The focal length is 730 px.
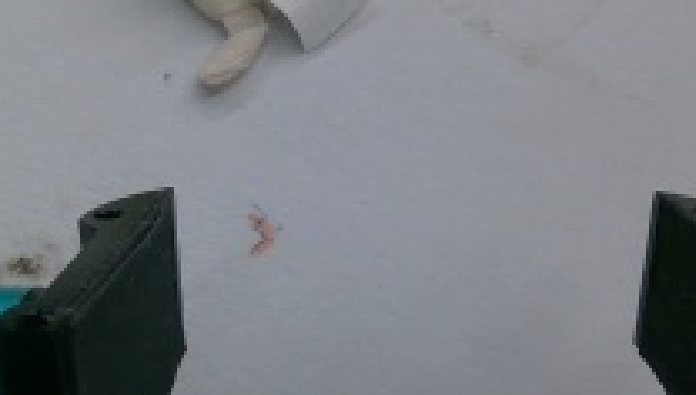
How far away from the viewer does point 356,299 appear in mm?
153

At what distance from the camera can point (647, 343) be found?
102 mm

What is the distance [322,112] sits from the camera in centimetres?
18.5

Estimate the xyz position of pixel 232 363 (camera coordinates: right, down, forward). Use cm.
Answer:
(-2.3, 3.3, 14.3)

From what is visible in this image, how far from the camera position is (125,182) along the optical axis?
16.6 cm

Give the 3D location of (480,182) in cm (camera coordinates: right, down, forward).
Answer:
(3.2, -0.4, 17.5)

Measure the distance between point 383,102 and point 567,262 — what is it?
62 mm

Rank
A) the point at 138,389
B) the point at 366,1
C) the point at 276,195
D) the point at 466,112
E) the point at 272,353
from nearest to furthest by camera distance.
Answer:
the point at 138,389 < the point at 272,353 < the point at 276,195 < the point at 466,112 < the point at 366,1

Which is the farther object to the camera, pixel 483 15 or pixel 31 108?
pixel 483 15

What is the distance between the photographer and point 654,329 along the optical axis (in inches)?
3.94

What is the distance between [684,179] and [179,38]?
0.136 meters

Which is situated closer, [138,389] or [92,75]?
[138,389]

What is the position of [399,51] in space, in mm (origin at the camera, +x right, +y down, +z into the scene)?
(14, -40, 200)

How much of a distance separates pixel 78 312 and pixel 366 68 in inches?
5.38

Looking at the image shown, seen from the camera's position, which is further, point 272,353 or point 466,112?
point 466,112

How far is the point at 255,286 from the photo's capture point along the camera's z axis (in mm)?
154

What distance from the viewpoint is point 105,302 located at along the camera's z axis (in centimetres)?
7.6

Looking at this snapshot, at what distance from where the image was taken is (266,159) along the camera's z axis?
0.570ft

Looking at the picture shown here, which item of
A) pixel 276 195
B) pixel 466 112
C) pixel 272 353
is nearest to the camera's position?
pixel 272 353

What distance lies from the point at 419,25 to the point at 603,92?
0.054 metres

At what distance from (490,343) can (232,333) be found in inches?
2.08

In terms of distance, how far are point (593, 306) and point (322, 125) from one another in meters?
0.076

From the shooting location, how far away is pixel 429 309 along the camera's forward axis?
15.3 cm
